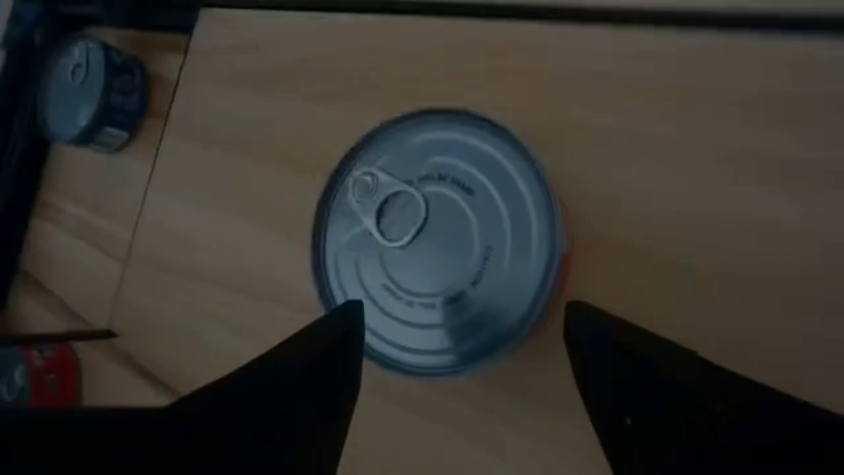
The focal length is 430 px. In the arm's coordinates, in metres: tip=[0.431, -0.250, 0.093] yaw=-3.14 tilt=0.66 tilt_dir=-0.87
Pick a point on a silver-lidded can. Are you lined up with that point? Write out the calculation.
Silver-lidded can: at (441, 236)
Going straight down, the gripper lands at: (490, 311)
Gap right in the picture ≈ -0.015 m
Gap up in the picture ≈ 0.023 m
Picture right, in the arm's axes = (cos(yaw), sin(yaw)) = (cos(-3.14), sin(-3.14)) = (-1.000, -0.002)
Picture up, in the arm's axes = (-sin(yaw), cos(yaw)) = (0.002, -1.000)
Move = gap right × picture right + gap up × picture up = -0.015 × (-1.000, -0.002) + 0.023 × (0.002, -1.000) = (0.015, -0.023) m
Target = tip + move = (0.431, -0.250) + (0.015, -0.023) = (0.446, -0.273) m
Distance to move = √(0.015² + (-0.023)²) = 0.027 m
Lined up (within 0.02 m)? 0.027 ≥ 0.02, so no
